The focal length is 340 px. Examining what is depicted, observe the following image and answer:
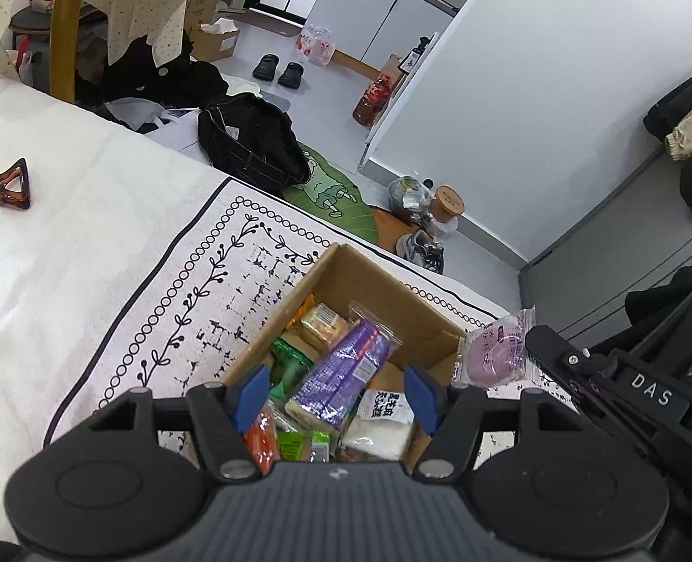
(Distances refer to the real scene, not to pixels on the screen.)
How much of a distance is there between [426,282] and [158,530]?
0.427 m

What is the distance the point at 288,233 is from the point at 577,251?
52.09 inches

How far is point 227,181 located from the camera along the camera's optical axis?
1.271ft

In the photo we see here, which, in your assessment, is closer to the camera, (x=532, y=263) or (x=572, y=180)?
(x=572, y=180)

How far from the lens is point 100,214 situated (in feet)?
0.952

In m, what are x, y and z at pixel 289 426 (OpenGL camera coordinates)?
(-0.040, -0.105, -0.226)

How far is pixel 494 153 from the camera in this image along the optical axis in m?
1.163

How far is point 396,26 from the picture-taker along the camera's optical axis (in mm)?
1745

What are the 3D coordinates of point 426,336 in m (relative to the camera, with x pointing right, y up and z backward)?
(0.074, -0.051, -0.306)

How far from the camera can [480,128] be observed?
1111 mm

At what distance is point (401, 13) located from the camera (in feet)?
5.463

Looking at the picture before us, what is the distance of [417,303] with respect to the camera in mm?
291

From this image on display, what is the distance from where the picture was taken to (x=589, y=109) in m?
0.884

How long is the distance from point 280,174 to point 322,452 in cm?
88.2

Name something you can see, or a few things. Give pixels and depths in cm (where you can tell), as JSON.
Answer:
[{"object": "shoe", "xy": [423, 249], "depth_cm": 105.8}, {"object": "green mat", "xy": [336, 199], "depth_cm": 117.1}, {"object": "patterned white cloth", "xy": [167, 277], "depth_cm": 29.4}, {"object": "clear wrapper", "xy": [498, 352]}, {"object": "brown cardboard box", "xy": [364, 277], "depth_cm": 29.7}, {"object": "brown triangular hair clip", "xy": [12, 188]}]

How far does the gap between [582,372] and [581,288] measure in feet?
4.147

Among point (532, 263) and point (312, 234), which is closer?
point (312, 234)

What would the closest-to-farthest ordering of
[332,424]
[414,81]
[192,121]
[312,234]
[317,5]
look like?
[332,424] < [312,234] < [192,121] < [414,81] < [317,5]
